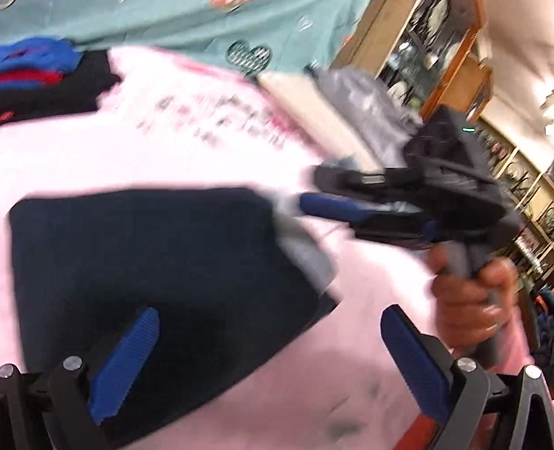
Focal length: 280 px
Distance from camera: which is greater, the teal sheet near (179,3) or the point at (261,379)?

teal sheet near (179,3)

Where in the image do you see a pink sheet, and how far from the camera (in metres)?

(45,168), 0.21 m

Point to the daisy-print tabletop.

daisy-print tabletop not found

